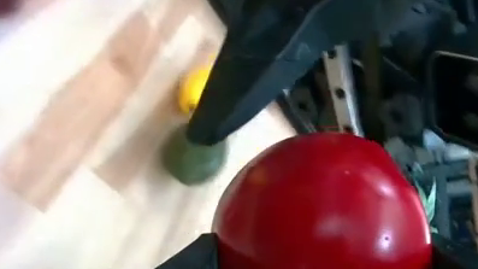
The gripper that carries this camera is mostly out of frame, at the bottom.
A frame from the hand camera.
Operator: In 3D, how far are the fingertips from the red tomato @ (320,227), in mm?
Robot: The gap is 21 millimetres.
